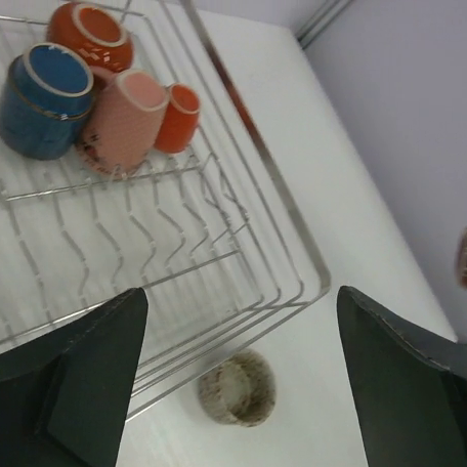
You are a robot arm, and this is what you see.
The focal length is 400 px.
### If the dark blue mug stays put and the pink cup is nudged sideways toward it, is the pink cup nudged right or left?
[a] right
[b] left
[b]

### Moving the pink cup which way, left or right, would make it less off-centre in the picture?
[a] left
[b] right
[b]

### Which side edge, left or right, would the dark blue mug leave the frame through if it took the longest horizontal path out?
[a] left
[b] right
[b]

